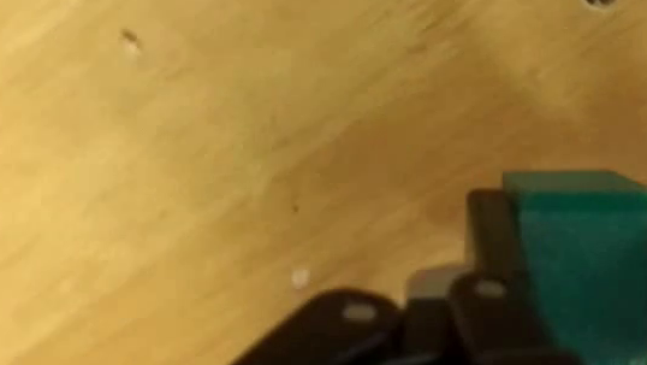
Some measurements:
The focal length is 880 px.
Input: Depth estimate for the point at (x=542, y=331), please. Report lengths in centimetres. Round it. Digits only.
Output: 11
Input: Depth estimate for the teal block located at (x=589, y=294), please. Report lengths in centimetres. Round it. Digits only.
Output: 15
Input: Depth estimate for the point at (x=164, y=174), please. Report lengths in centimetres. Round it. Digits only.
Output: 22
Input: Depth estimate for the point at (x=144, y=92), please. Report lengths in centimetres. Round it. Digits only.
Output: 21
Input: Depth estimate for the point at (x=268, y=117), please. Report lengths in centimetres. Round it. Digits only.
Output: 21
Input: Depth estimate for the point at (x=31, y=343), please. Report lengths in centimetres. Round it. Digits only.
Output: 23
